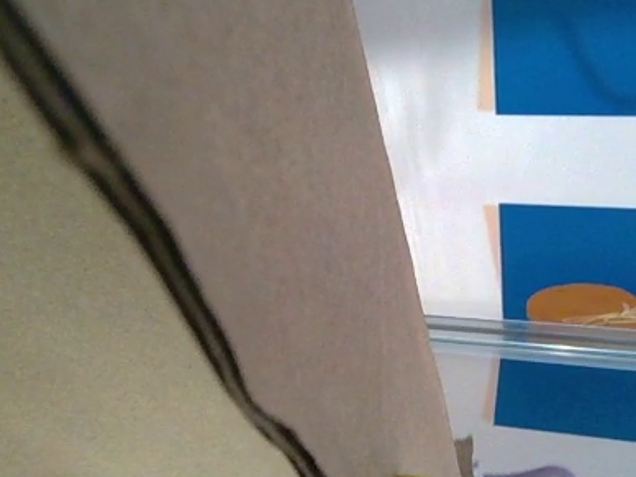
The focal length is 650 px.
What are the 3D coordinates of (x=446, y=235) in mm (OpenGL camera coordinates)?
(149, 4, -735)

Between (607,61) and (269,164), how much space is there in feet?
1.675

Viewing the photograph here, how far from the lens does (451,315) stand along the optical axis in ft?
2.892

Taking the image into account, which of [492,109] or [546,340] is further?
[546,340]

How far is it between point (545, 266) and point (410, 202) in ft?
0.607

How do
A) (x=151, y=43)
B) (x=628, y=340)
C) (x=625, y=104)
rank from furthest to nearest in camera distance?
1. (x=628, y=340)
2. (x=625, y=104)
3. (x=151, y=43)

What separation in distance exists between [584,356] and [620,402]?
7.4 centimetres

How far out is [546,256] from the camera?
72.4cm

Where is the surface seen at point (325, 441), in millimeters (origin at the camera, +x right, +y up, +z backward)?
(1, -21, -67)

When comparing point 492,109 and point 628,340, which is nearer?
point 492,109

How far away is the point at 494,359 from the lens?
864mm

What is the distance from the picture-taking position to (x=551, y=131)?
0.573 metres

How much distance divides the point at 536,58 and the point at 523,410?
0.485 meters

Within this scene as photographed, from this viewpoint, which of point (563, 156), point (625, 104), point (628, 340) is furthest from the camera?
point (628, 340)

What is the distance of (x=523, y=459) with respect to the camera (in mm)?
775

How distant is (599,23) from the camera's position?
1.563ft

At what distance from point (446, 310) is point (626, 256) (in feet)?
0.853

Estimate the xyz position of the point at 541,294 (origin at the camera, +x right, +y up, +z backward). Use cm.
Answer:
(28.3, -7.0, -78.9)

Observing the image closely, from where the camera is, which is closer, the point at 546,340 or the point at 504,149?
the point at 504,149

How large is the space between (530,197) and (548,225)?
0.049 m

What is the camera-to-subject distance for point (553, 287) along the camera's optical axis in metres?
0.769

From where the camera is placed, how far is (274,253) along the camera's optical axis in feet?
0.212

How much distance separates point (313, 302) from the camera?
7.1cm
